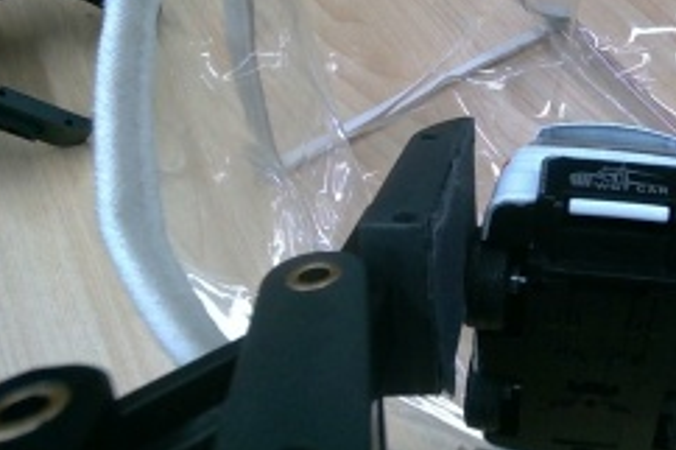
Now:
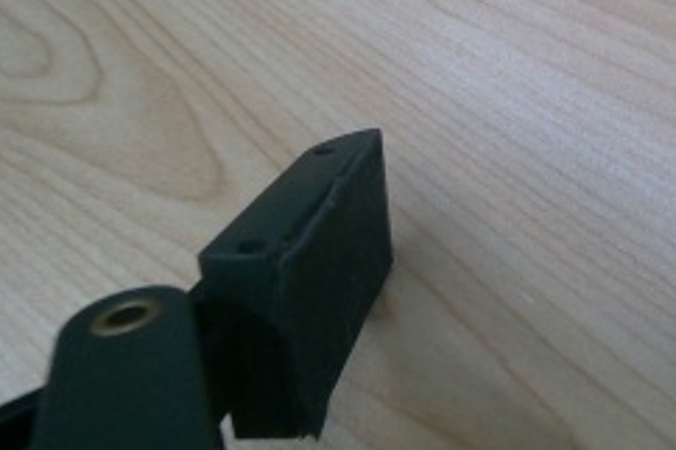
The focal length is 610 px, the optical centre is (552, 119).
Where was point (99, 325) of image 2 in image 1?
on the gripper
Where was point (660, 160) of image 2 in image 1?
out of view
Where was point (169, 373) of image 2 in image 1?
on the gripper
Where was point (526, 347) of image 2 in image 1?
out of view
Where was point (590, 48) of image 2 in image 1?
out of view
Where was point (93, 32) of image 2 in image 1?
out of view
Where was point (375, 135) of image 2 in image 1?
on the gripper
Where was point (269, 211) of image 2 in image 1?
on the gripper
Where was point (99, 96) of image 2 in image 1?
out of view
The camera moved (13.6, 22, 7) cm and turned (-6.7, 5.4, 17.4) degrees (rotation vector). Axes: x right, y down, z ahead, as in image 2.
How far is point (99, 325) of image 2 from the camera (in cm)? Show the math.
Same point in image 1: it moves with the camera, so can't triangulate
Depth ≈ 5.6 cm
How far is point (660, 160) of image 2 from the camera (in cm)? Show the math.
Same point in image 1: out of view, so can't triangulate
Depth ≈ 11.5 cm
